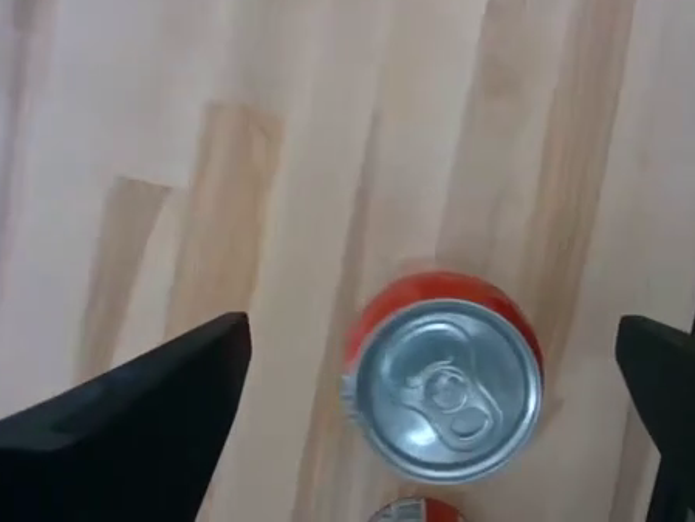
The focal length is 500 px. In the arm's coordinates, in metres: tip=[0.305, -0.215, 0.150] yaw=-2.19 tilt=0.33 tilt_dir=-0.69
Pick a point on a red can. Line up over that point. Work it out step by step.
Red can: at (443, 386)
Going straight down, the gripper lands at: (422, 312)
Offset right in the picture ≈ 0.006 m
Offset up in the picture ≈ -0.021 m
Picture right, in the arm's axes = (cos(yaw), sin(yaw)) = (cos(-2.19), sin(-2.19)) = (-0.580, -0.814)
Picture up, in the arm's axes = (-sin(yaw), cos(yaw)) = (0.814, -0.580)
Move = offset right × picture right + offset up × picture up = 0.006 × (-0.580, -0.814) + (-0.021) × (0.814, -0.580) = (-0.021, 0.007) m
Target = tip + move = (0.305, -0.215) + (-0.021, 0.007) = (0.284, -0.208) m
Distance to move = √((-0.021)² + 0.007²) = 0.022 m
Lined up already (within 0.02 m)? 0.022 ≥ 0.02, so no
